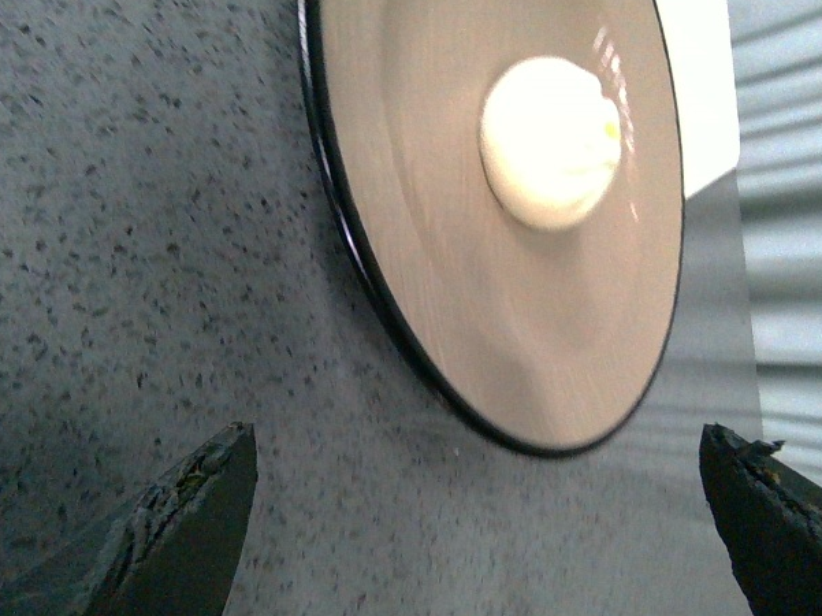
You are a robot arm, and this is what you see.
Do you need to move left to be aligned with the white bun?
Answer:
no
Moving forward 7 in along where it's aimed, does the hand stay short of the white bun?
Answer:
no
